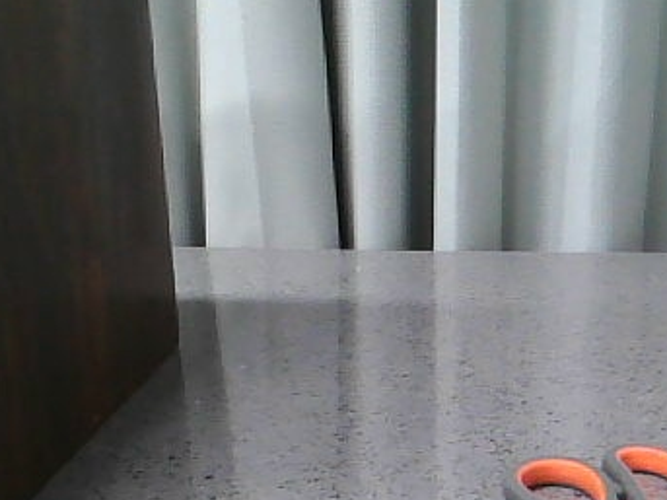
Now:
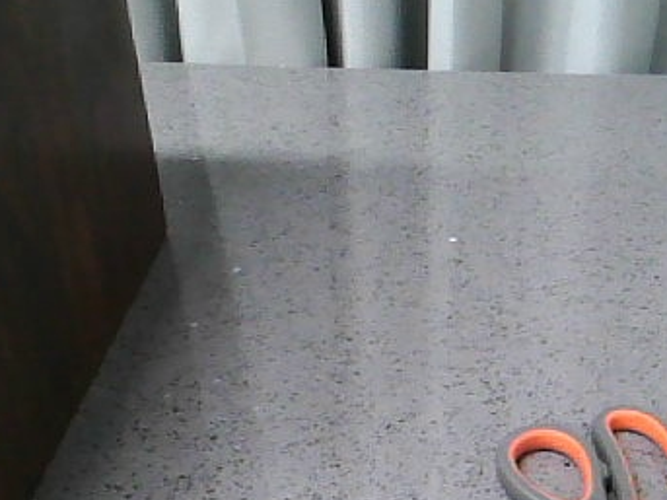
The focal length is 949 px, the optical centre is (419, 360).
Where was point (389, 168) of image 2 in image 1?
[396, 306]
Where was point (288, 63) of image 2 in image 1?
[303, 247]
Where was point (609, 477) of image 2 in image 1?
[623, 494]
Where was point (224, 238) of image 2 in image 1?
[233, 348]
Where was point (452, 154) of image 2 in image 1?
[456, 298]
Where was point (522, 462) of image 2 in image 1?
[531, 494]
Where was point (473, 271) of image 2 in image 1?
[477, 368]
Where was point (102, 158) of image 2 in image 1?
[123, 231]
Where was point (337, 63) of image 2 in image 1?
[349, 248]
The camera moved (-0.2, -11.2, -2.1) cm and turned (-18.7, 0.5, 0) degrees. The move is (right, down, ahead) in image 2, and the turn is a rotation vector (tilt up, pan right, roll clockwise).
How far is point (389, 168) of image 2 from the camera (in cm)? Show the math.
Match in image 1: (396, 306)
Lens distortion: small
Corrected for the turn = (396, 306) rotated by (18.7, -0.5, 0) degrees = (386, -23)
Disparity in y = -23 - 168 = -191 px
Pixels from centre = -23 - 360 = -383 px
Depth = (focal length * move down - pixels from centre * move ahead) / disparity = (949 * (-11.2) - (-383) * (-2.1)) / (-191) = (-10628.8 - 804.3) / (-191) = -11433.1 / (-191) = 59.9 cm
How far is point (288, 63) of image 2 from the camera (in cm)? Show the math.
Match in image 1: (303, 247)
Lens distortion: small
Corrected for the turn = (303, 247) rotated by (18.7, -0.5, 0) degrees = (282, -93)
Disparity in y = -93 - 63 = -156 px
Pixels from centre = -93 - 360 = -453 px
Depth = (focal length * move down - pixels from centre * move ahead) / disparity = (949 * (-11.2) - (-453) * (-2.1)) / (-156) = (-10628.8 - 951.3) / (-156) = -11580.1 / (-156) = 74.2 cm
